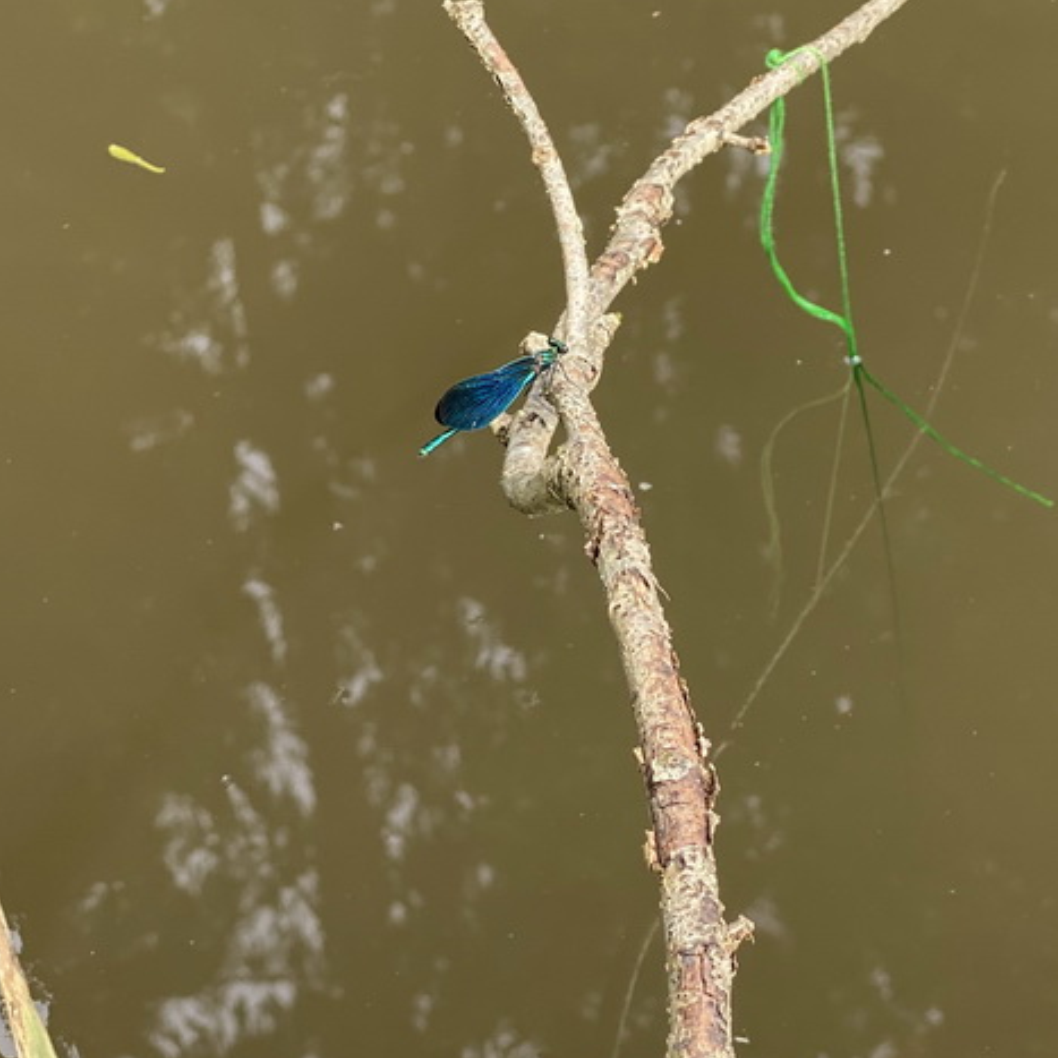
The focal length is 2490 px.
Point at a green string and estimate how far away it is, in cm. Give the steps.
Position in the image: (846, 282)
Edges: (771, 53), (1036, 504)
Size in pixels = √((1036 − 771)² + (504 − 53)²) = 523 px
Physical size ≈ 13.8 cm
Depth = focal length × physical size ÷ size in pixels = 2490 × 13.8 ÷ 523 = 65.7 cm
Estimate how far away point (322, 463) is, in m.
0.701
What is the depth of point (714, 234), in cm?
71.2
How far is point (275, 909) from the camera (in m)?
0.673
